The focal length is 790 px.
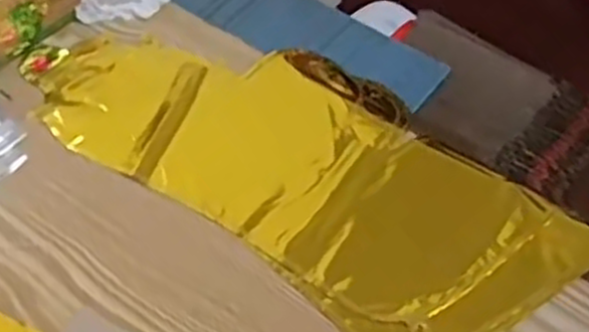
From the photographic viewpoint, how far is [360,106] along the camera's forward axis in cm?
65.9

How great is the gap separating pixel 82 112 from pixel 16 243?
4.82 inches

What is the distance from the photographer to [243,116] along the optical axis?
63.2cm

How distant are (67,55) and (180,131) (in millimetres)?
131

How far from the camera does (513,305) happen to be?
534 millimetres

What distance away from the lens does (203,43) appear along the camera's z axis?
2.212ft

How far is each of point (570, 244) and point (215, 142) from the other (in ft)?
0.90

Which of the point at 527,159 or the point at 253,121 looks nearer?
the point at 253,121

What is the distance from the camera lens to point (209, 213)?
58.0 cm

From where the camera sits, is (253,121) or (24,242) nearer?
(24,242)

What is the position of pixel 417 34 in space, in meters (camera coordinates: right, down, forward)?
(0.161, -0.171, 1.030)

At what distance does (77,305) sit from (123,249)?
5.1 centimetres

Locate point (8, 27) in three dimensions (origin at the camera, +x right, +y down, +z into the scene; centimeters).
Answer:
(-24.0, -11.6, 67.2)

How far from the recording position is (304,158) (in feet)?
1.98

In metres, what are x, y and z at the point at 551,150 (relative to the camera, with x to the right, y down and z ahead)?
(0.307, -0.018, 0.934)

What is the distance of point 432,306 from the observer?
1.735 ft

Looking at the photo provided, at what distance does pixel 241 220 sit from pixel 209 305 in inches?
2.73

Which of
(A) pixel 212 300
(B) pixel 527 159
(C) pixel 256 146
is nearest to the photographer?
(A) pixel 212 300

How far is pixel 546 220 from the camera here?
22.27 inches

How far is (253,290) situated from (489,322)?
16.1cm

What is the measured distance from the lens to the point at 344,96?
0.67 meters

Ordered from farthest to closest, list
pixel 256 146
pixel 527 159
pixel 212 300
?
pixel 527 159, pixel 256 146, pixel 212 300
